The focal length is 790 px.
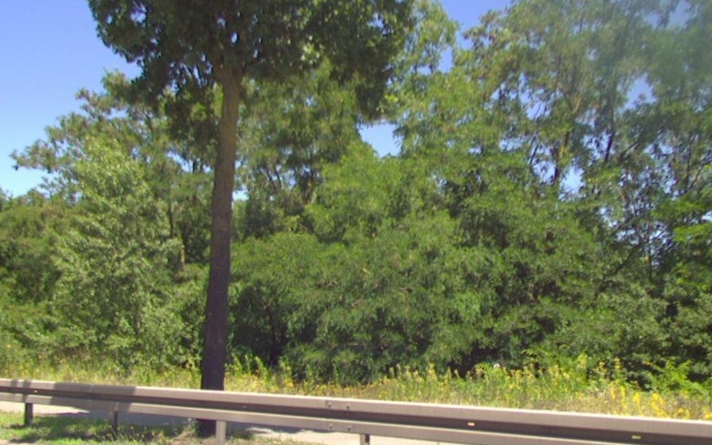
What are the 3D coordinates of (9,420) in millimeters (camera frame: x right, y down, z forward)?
(-5581, 3065, 12184)

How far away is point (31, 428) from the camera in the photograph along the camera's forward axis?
10.9 m

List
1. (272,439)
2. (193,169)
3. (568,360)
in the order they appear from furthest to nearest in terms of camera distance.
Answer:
(193,169) → (568,360) → (272,439)

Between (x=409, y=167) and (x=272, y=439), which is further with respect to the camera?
(x=409, y=167)

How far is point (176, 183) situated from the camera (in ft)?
94.4

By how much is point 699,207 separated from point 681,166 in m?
10.4

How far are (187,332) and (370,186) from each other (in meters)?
7.31

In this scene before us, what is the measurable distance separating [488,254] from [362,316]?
415 cm

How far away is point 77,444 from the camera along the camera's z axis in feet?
29.4

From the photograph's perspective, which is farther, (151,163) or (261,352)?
(151,163)

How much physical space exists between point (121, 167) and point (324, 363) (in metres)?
8.69

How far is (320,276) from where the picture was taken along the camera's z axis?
18949mm

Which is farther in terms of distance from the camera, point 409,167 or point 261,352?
point 261,352

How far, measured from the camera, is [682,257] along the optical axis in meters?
19.1

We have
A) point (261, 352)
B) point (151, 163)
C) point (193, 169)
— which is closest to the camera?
point (261, 352)

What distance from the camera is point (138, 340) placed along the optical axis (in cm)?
2338

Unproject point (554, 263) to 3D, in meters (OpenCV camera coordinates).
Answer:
(4.80, 1.00, 19.40)

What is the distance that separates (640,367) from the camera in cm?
1778

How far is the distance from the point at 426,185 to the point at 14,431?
14.2 meters

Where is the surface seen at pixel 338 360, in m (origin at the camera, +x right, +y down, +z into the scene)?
(-0.40, 3.03, 17.62)

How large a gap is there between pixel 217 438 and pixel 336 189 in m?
12.3

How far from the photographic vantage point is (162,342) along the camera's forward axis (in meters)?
23.0

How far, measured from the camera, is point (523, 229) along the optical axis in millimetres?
20392
